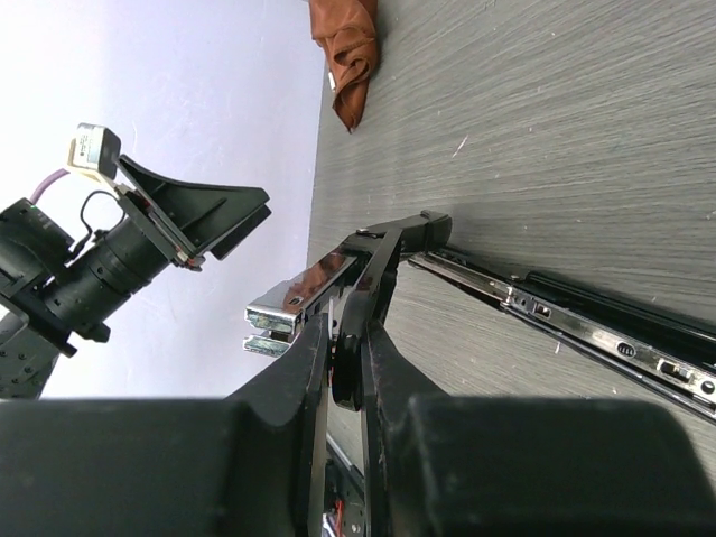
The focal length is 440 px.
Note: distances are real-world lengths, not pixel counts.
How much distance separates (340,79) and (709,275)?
1.614 feet

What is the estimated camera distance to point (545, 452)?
0.104ft

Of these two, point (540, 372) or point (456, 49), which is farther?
point (456, 49)

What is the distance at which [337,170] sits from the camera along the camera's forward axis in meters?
0.67

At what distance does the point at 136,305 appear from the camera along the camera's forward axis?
0.74 meters

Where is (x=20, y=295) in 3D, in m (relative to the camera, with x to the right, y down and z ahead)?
(-0.281, 0.022, 0.358)

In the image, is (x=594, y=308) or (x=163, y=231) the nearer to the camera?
(x=594, y=308)

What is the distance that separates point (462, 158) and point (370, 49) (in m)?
0.24

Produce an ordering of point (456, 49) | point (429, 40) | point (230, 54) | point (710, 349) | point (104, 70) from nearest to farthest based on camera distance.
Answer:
point (710, 349) < point (456, 49) < point (429, 40) < point (104, 70) < point (230, 54)

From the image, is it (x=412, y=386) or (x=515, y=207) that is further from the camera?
(x=515, y=207)

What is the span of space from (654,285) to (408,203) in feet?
0.89

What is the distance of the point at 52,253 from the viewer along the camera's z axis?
360mm

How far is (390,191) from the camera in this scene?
0.51 metres

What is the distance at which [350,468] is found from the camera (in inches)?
22.05

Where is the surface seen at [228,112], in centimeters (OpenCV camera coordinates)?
(-22.4, -26.9, 75.6)

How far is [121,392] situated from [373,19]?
714 mm

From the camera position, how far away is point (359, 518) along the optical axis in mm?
508

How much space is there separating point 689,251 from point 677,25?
0.384 ft

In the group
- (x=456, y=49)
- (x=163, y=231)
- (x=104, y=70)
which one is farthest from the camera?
(x=104, y=70)

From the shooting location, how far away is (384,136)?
53.1 centimetres

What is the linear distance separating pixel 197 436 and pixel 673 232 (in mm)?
257

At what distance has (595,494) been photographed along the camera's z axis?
30 millimetres

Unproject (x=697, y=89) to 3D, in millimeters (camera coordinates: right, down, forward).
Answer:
(166, -88, 217)
